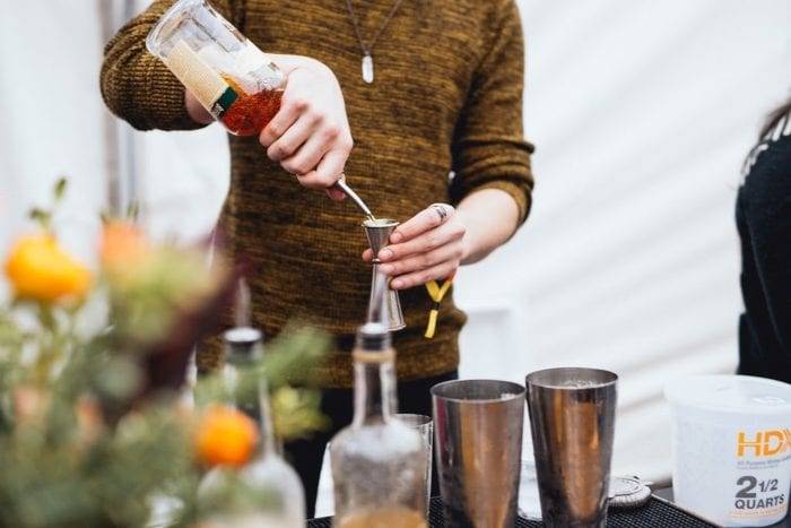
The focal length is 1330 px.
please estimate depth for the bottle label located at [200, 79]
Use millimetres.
1262 millimetres from the camera.
